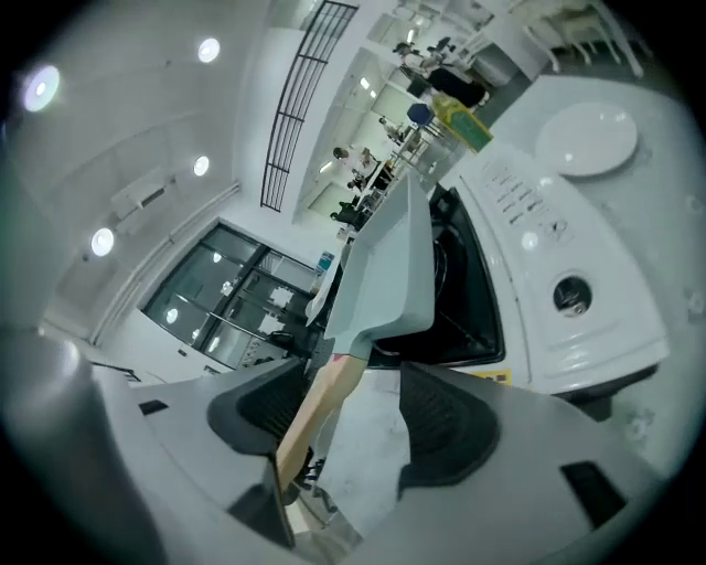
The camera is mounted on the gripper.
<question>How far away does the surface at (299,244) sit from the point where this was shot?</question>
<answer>470 cm.</answer>
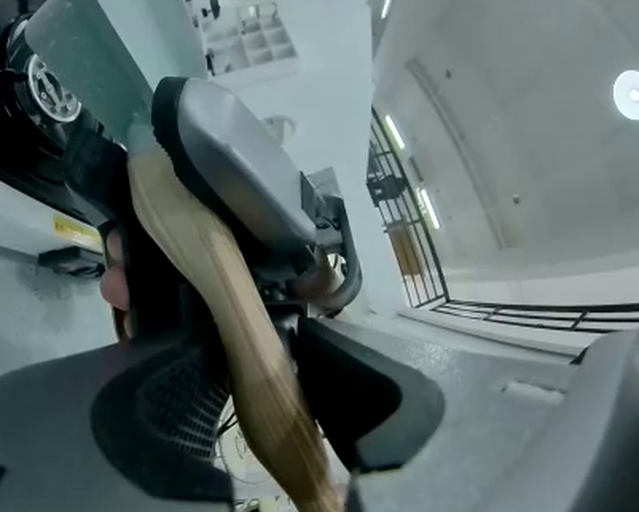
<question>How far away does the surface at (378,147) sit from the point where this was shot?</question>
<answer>437 cm.</answer>
